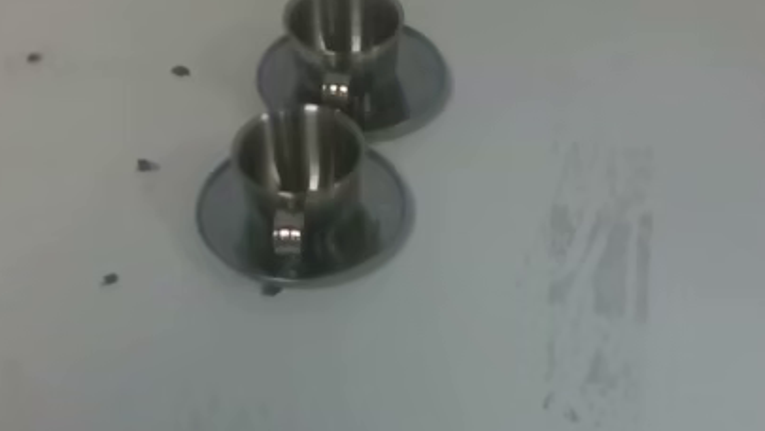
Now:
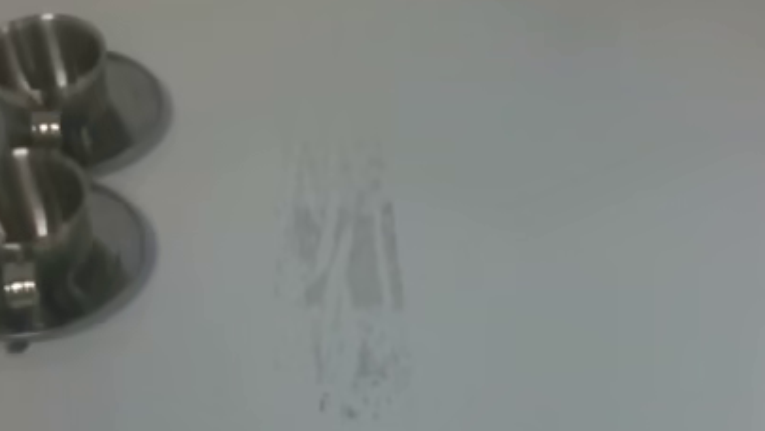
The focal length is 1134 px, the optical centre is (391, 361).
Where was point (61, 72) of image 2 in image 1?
[357, 38]
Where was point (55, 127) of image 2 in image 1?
[343, 89]
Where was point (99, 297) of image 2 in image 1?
[353, 257]
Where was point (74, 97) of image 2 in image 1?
[365, 63]
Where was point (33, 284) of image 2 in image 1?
[298, 233]
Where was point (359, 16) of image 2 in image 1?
[654, 24]
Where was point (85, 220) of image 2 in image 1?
[356, 181]
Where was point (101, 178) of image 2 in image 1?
[374, 144]
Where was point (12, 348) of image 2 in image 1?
[266, 290]
